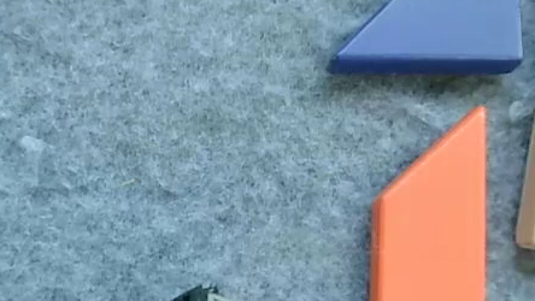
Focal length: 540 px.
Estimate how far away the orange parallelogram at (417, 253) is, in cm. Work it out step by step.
Physical size ~ 2.6 cm
Edge pixels: (372, 252), (486, 255)
Size in pixels = sqrt((486 - 372)**2 + (255 - 252)**2) = 114 px
Depth = focal length * physical size / size in pixels = 540 * 2.6 / 114 = 12.3 cm
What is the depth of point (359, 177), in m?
0.137
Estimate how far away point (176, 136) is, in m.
0.138
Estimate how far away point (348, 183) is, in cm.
13.7
